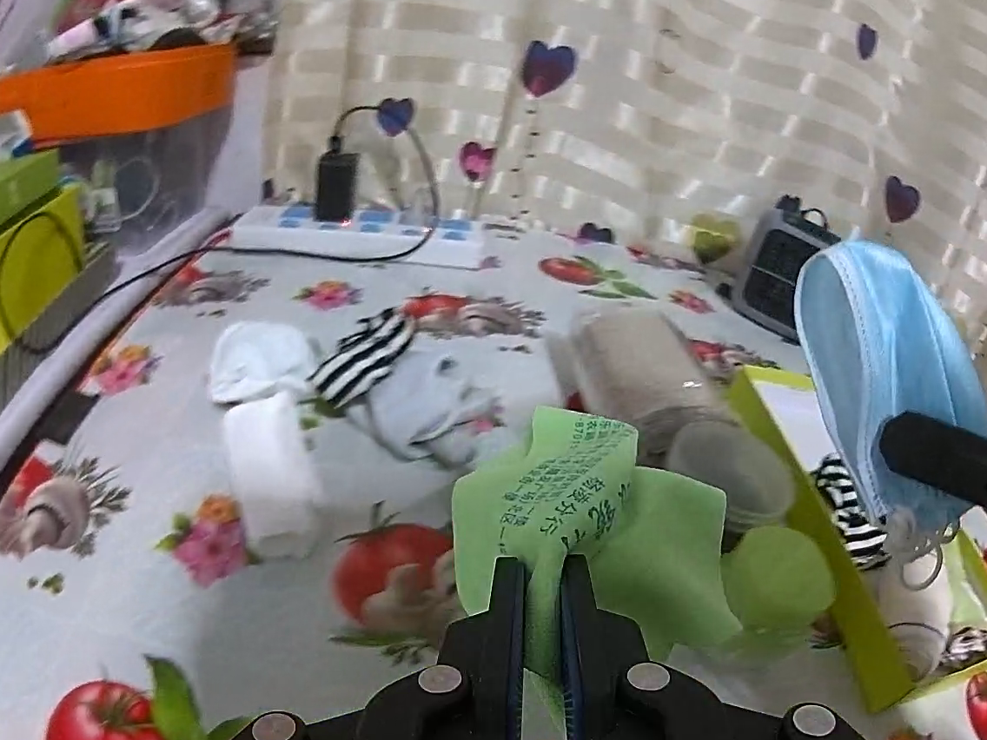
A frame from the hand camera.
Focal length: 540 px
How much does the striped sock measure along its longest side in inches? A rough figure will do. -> About 3 inches
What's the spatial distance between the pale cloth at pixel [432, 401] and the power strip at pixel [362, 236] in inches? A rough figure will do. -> About 11 inches
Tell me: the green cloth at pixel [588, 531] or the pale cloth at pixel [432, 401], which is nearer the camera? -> The green cloth
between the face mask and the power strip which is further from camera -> The power strip
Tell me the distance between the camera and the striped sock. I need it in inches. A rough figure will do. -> About 10 inches
